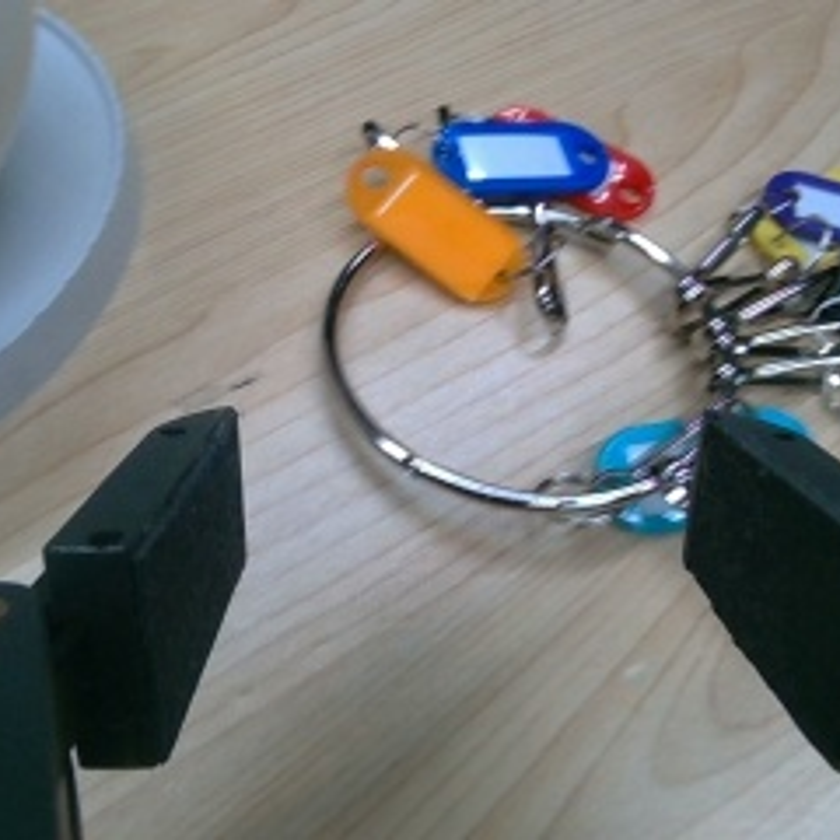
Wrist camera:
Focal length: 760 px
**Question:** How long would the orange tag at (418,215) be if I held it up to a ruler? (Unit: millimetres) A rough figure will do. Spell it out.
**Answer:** Forty-seven millimetres.

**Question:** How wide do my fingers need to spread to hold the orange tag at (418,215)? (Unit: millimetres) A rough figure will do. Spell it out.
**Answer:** Twenty-one millimetres.

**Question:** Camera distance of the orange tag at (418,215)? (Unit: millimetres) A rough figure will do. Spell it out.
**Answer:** One hundred seventy-eight millimetres.

